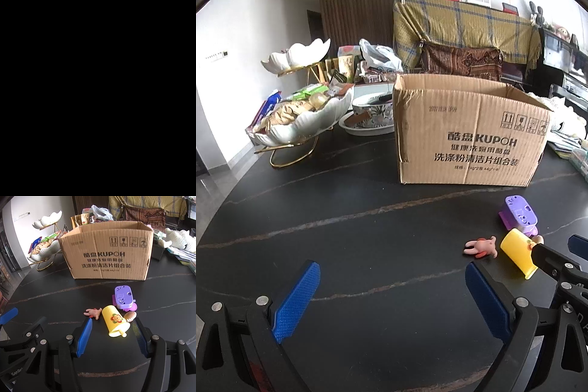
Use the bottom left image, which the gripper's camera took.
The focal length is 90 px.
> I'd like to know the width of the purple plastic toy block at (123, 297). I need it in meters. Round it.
approximately 0.04 meters
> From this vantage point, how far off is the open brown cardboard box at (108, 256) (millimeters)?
approximately 216 millimeters
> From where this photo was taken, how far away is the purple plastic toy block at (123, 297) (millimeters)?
approximately 206 millimeters
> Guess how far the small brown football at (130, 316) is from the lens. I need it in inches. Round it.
approximately 7 inches
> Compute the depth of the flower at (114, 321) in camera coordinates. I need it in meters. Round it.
approximately 0.16 meters
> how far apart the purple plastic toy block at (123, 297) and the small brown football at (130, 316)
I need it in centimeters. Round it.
approximately 5 centimeters
